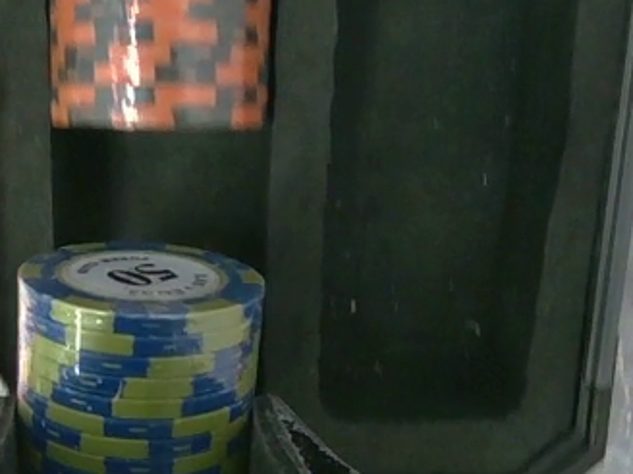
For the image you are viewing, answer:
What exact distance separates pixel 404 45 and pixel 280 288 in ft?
0.20

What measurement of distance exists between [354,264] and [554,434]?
54 millimetres

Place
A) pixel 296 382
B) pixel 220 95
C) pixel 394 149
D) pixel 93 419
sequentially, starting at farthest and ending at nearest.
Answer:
pixel 394 149, pixel 296 382, pixel 220 95, pixel 93 419

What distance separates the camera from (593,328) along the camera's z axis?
0.554 ft

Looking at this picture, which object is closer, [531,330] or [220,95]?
[220,95]

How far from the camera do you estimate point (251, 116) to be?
149mm

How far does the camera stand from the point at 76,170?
0.523 feet

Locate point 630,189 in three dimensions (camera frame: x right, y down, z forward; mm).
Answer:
(55, -8, 167)

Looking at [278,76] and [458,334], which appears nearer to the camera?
[278,76]

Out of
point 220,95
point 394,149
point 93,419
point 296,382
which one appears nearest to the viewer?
point 93,419

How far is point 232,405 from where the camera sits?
12.6 cm

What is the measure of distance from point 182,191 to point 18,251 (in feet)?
0.11

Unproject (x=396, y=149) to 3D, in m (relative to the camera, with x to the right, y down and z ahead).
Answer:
(0.016, -0.019, 0.191)

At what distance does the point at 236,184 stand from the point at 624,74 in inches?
2.81

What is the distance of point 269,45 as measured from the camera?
153 millimetres

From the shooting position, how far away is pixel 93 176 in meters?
0.16

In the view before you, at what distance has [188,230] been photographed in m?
0.17

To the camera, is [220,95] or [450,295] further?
[450,295]

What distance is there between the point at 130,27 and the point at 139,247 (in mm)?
37

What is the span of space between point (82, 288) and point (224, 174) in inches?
2.00

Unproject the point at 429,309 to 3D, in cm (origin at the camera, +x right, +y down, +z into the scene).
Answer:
(2.4, 1.6, 19.4)

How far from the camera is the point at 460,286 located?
7.59 inches

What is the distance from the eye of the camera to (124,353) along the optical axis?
0.377 feet
